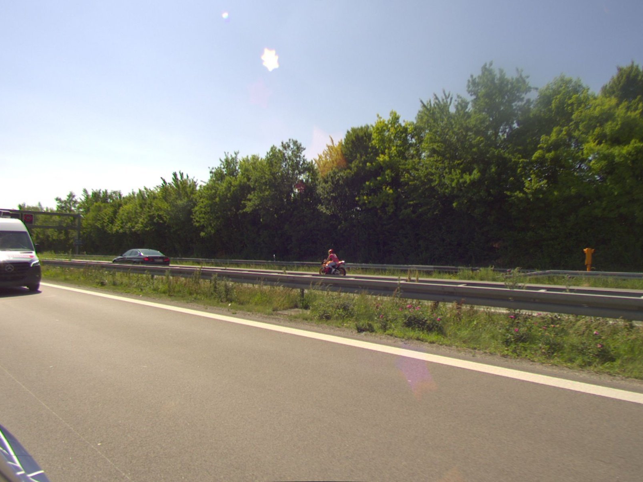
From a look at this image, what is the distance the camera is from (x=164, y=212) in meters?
54.8

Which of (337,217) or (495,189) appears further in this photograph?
(337,217)

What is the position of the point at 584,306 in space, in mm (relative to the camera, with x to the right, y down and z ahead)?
(3736, 908, 5711)

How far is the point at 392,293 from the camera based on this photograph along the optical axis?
7.76 metres

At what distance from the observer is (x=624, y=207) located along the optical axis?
75.5ft

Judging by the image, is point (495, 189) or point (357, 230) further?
point (357, 230)

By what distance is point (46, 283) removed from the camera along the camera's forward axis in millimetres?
17363

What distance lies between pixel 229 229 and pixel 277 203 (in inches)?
432

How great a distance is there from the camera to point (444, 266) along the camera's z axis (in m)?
30.4

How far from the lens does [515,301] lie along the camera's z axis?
20.8ft

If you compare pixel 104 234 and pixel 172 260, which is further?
pixel 104 234

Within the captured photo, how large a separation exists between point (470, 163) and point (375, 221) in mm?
8668

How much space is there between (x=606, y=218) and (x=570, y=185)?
2776 mm

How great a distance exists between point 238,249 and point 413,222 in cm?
2260

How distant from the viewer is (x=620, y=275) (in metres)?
20.2

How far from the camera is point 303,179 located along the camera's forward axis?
4288cm

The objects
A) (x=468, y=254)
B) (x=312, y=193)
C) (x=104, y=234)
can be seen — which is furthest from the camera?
(x=104, y=234)

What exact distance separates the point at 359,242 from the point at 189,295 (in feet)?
84.6

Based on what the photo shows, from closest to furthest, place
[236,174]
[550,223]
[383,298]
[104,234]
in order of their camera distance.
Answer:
[383,298] < [550,223] < [236,174] < [104,234]

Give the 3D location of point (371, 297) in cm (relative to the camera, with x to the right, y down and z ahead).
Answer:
(98, 109, 799)

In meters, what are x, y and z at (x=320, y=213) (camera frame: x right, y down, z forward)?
(-0.11, -2.71, 39.81)

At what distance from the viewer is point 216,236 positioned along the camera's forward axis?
4933 cm

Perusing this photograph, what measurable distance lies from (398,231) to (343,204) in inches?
275
